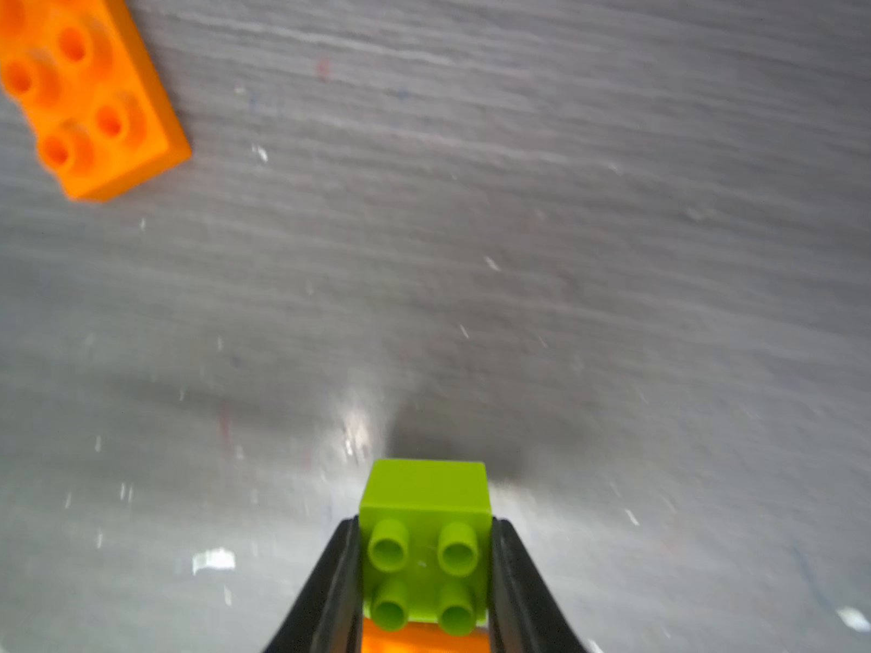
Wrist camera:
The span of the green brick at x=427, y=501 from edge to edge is 1.1 inches.
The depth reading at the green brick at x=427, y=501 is 3.3 inches.
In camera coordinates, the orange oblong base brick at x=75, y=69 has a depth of 3.3 inches.
